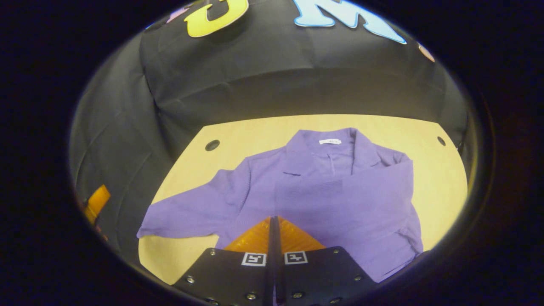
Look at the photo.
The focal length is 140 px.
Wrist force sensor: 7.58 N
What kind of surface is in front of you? A light wood-coloured tabletop
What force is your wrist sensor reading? My wrist force sensor reads 7.58 N.
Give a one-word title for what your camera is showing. Clothing
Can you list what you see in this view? I can see a piece of clothing with a collar on a table, dark fabric behind it, some colourful letter shapes, and my gripper.
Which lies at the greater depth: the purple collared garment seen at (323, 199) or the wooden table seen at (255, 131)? wooden table
